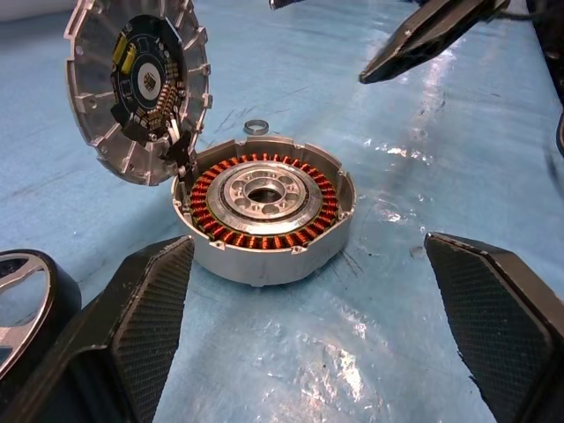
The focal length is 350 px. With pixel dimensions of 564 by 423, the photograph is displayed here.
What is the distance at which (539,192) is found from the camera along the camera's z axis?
0.25 m

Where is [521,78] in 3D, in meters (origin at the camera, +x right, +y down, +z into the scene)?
(0.277, -0.156, 0.398)

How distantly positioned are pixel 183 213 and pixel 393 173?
0.16 metres

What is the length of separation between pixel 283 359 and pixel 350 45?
0.42 m

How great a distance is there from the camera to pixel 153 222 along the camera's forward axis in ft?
0.67

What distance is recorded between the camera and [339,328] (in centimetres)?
15.9

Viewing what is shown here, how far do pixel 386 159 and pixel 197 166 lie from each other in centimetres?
14.8

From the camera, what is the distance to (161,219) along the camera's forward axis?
0.20m

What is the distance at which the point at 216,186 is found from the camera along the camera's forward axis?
0.19 m

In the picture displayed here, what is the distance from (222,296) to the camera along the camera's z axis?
0.17 m

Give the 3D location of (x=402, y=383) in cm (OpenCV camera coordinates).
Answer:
(5.0, 7.1, 14.3)

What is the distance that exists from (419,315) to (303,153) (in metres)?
0.11

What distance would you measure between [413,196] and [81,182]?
22.0 centimetres

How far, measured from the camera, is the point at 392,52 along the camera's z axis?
0.576ft

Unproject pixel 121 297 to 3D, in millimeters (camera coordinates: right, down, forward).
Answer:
(-31, 16, 67)

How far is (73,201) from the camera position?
0.21 meters

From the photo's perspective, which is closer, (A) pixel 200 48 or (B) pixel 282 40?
(A) pixel 200 48

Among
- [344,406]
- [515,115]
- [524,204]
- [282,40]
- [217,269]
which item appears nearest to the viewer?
[344,406]

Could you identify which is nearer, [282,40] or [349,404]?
[349,404]

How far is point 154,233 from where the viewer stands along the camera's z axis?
19.7 cm

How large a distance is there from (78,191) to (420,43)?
8.39 inches

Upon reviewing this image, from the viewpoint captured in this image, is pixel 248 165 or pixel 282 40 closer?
pixel 248 165

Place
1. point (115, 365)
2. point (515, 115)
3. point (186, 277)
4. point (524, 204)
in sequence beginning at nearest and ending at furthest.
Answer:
point (115, 365) < point (186, 277) < point (524, 204) < point (515, 115)
